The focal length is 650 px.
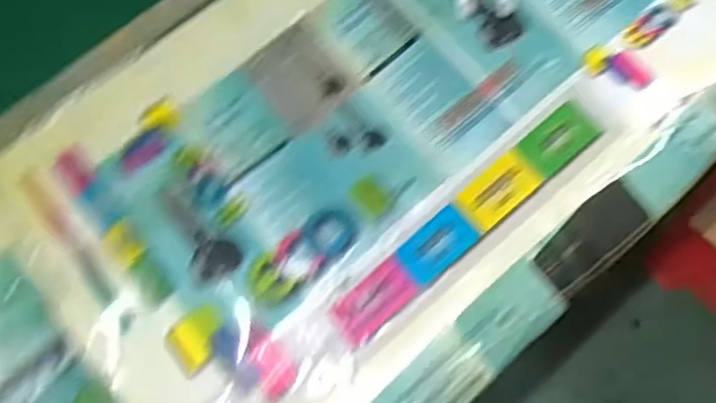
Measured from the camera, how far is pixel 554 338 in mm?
1069

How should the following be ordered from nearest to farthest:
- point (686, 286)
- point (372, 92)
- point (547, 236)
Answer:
point (547, 236), point (372, 92), point (686, 286)

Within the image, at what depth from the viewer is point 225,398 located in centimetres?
42.2

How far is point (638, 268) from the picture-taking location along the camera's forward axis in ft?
3.446

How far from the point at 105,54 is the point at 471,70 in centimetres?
26.1

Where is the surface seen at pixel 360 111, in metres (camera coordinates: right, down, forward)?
(0.004, -0.064, 0.457)

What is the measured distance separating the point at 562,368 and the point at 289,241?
774 millimetres

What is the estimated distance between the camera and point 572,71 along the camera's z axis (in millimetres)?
428

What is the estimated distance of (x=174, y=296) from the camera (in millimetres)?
446

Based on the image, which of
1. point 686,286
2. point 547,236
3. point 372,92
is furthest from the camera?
point 686,286

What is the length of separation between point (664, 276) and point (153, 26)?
893 mm

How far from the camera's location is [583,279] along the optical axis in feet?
1.296

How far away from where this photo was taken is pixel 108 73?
490 mm

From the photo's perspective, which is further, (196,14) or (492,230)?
(196,14)

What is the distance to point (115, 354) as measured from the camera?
0.442 metres

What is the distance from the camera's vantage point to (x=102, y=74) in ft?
1.617

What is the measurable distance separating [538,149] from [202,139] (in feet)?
0.752

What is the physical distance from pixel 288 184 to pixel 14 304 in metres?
0.181

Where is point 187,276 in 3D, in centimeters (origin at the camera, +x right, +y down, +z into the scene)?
(-10.3, 4.5, 44.8)

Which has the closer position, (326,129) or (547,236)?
(547,236)

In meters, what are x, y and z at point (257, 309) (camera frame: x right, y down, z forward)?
(-0.058, 0.065, 0.431)

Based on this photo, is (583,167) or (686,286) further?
(686,286)

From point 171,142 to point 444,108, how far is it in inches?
7.36
